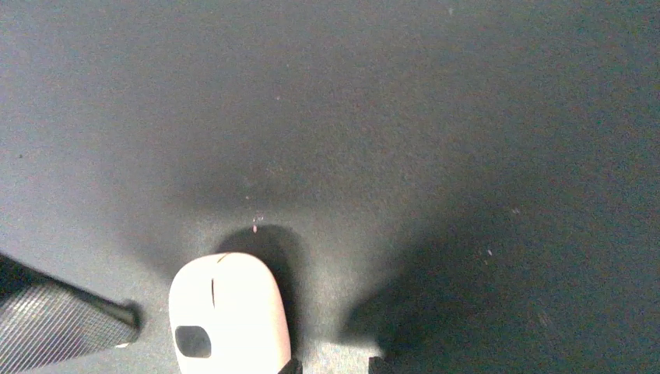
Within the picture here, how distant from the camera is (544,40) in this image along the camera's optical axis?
8.7 cm

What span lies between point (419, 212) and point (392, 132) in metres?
0.026

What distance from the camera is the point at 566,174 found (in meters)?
0.086

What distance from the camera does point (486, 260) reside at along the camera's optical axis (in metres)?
0.096

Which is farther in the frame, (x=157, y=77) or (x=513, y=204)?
(x=157, y=77)

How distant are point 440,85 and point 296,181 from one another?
57 mm

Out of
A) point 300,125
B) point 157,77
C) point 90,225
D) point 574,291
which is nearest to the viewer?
point 574,291

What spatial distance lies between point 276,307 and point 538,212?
86mm

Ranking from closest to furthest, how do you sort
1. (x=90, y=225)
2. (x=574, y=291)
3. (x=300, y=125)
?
(x=574, y=291)
(x=300, y=125)
(x=90, y=225)

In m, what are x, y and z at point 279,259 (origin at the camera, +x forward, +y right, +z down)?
(0.127, -0.018, 0.027)

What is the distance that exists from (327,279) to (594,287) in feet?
0.249

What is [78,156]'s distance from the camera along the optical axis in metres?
0.180

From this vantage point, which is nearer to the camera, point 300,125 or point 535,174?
point 535,174

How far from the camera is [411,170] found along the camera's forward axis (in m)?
0.104

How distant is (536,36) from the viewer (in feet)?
0.287

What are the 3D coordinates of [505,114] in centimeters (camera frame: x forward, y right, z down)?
(9.2, 4.9, -2.0)

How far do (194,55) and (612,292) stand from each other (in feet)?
0.528

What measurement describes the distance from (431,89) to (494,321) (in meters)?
0.069

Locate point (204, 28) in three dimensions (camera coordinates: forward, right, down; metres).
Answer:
(0.137, -0.050, -0.065)

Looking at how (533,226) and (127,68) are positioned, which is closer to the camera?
(533,226)

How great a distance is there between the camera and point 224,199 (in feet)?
0.449

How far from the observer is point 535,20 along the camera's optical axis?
8.7 centimetres

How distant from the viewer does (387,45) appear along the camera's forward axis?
105 millimetres
